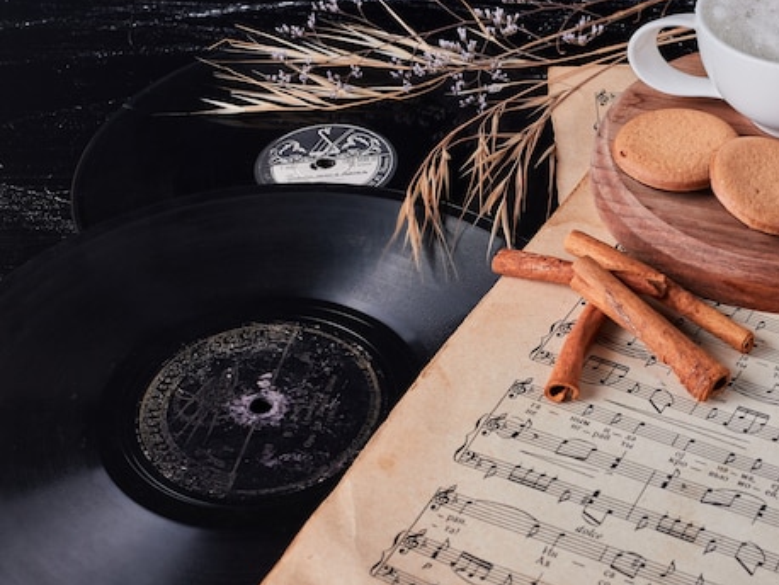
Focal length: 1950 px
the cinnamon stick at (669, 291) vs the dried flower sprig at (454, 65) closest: the cinnamon stick
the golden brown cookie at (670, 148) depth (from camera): 92.9 cm
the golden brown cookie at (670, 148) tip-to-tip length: 5.9 cm
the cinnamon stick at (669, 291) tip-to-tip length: 9.7 cm
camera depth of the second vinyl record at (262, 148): 101.6 cm
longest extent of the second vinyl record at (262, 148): 23.8 cm
